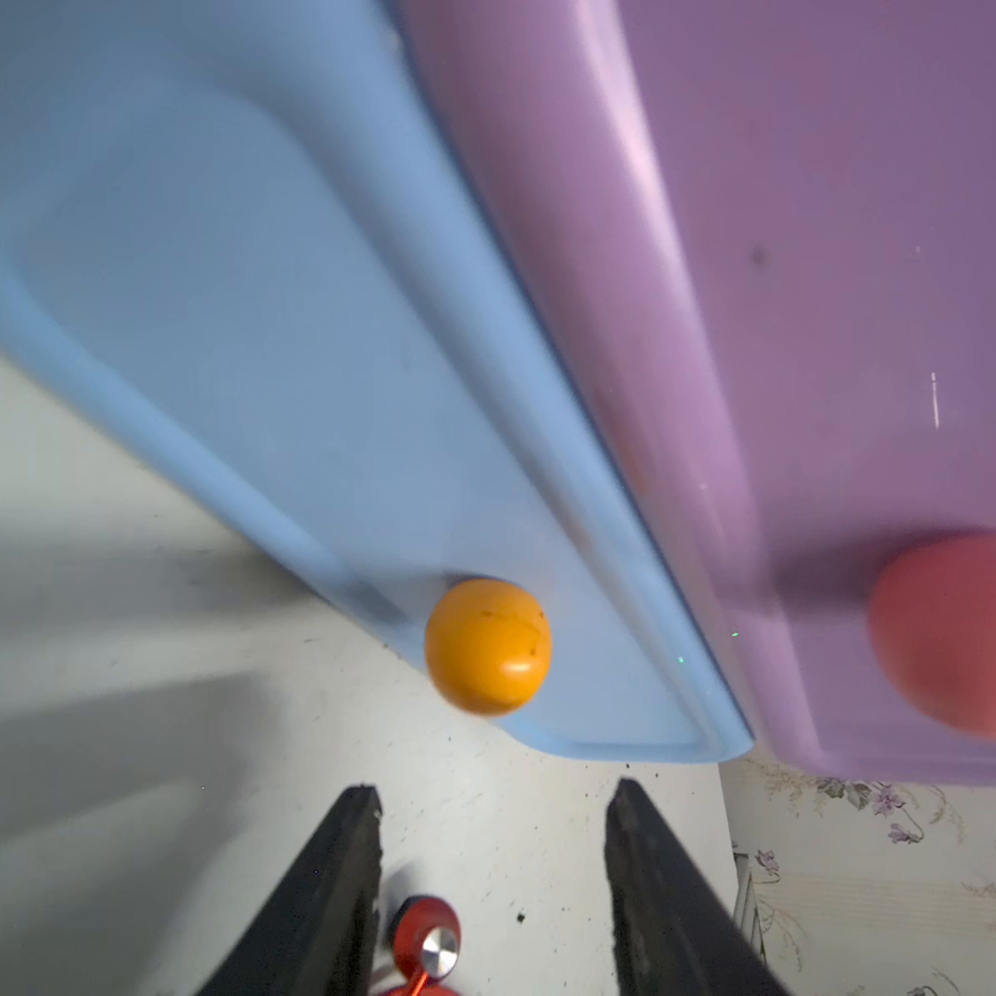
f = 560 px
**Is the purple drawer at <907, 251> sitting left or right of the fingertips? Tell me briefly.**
Right for the purple drawer at <907, 251>.

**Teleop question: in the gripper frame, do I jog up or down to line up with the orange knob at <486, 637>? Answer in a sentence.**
Move up.

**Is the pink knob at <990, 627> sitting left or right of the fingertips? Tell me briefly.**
Right for the pink knob at <990, 627>.

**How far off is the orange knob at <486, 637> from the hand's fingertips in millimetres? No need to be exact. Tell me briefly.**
27 mm away.

